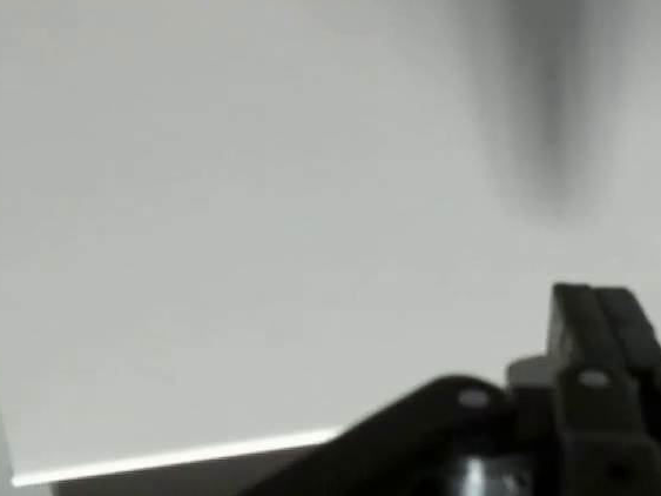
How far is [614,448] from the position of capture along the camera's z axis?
0.321ft

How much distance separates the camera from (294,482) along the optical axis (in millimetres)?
102

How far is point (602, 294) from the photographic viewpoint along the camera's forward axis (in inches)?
6.14

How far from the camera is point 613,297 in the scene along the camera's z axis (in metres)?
0.155
